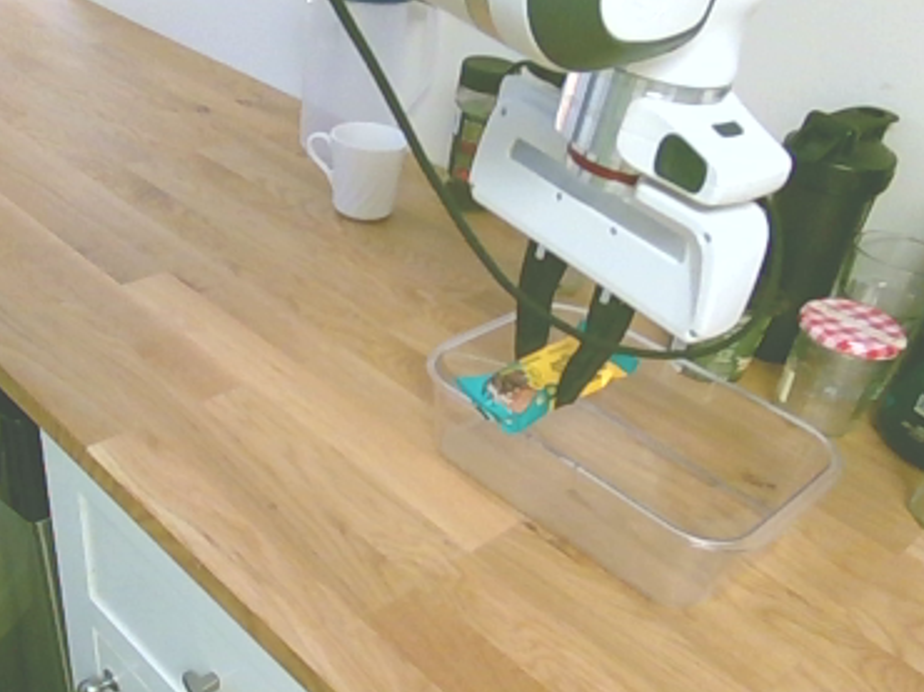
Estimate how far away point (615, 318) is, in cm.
59.3
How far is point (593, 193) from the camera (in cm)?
57.2
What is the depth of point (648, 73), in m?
0.504
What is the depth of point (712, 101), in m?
0.510
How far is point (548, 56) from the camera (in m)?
0.444
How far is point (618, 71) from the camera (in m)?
0.504
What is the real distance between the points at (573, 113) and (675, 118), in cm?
5.8
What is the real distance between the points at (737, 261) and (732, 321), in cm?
4.1
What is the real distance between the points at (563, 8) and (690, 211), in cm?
13.9
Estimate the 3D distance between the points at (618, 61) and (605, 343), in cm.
19.9
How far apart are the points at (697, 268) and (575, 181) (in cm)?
9.9
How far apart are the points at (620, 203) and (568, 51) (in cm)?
13.7
